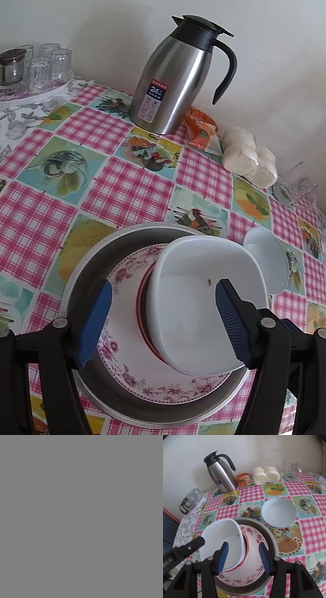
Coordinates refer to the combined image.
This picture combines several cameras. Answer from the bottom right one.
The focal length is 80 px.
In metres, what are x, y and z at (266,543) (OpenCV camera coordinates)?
(0.054, 0.065, 0.175)

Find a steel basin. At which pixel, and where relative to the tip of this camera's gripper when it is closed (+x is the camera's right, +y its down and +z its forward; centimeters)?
(272, 538), offset (7.0, 0.6, 5.0)

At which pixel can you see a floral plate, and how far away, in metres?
[241, 579], 0.154 metres

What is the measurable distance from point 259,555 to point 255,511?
17.5cm

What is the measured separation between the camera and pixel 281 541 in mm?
214

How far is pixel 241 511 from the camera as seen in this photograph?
1.110 feet

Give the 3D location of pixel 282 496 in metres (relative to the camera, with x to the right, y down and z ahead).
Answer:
(0.171, -0.095, 0.308)

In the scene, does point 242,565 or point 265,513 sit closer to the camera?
point 242,565

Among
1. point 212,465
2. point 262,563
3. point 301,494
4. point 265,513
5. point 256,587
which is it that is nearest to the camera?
point 256,587

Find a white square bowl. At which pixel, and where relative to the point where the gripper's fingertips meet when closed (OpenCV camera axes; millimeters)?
(218,534), offset (-66, -2, 66)

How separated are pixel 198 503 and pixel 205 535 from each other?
490mm

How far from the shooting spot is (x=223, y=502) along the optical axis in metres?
0.423

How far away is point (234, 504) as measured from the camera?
0.382 metres

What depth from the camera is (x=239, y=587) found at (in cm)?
12.8

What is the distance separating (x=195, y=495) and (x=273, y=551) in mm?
654

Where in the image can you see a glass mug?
(290, 470)

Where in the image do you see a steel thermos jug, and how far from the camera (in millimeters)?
(221, 475), 372 millimeters

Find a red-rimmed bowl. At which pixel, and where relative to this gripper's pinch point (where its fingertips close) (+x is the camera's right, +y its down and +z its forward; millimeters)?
(247, 547), offset (8, 14, 19)

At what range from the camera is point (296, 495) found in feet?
0.934

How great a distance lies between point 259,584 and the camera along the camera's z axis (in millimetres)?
121

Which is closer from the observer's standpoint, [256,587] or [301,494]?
[256,587]

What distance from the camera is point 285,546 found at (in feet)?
0.658

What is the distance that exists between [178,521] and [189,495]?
112.0 cm
